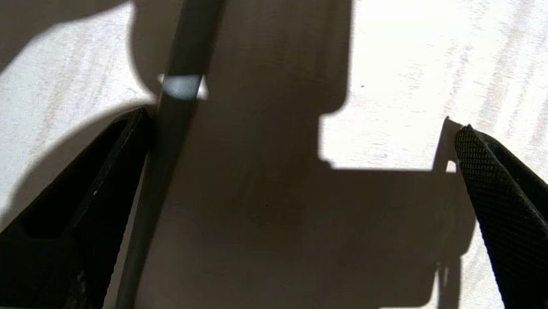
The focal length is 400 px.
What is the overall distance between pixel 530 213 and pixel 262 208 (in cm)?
7.2

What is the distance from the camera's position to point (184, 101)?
0.384ft

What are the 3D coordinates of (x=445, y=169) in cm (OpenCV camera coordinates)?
(5.4, 0.5, 12.7)

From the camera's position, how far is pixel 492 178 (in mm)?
100

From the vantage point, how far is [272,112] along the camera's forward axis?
119 mm

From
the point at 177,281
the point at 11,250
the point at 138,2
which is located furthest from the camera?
the point at 177,281

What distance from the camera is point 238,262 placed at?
0.132 m

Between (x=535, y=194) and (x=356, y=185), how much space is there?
49 millimetres

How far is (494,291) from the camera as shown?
0.140m

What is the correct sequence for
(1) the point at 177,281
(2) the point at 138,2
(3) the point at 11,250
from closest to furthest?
1. (3) the point at 11,250
2. (2) the point at 138,2
3. (1) the point at 177,281

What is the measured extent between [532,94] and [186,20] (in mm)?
105

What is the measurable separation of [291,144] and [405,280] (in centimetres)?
6.2

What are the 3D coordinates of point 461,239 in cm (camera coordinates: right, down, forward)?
(6.2, 2.8, 13.3)

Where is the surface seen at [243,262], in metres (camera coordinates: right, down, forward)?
(-0.010, 0.035, 0.132)

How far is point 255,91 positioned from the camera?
0.117 metres

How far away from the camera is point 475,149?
10.8 cm

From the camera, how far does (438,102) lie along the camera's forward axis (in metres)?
0.120

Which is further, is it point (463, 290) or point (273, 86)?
point (463, 290)

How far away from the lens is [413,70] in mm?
117

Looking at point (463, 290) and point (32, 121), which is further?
point (463, 290)

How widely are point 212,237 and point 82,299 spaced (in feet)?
0.175

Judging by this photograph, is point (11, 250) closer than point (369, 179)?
Yes

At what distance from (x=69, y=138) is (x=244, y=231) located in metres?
0.060
